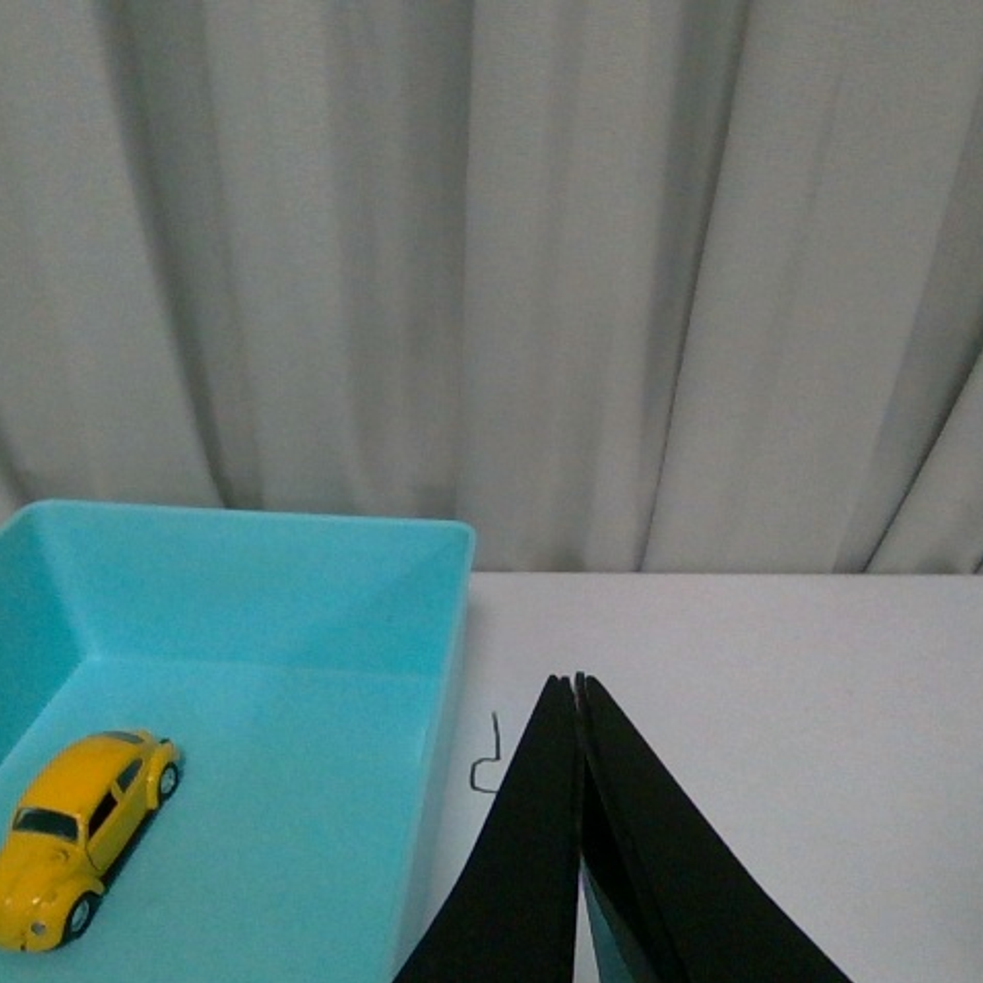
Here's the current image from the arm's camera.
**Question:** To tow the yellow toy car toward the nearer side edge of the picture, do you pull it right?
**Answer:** no

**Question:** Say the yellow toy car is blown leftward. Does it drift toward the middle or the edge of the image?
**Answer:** the edge

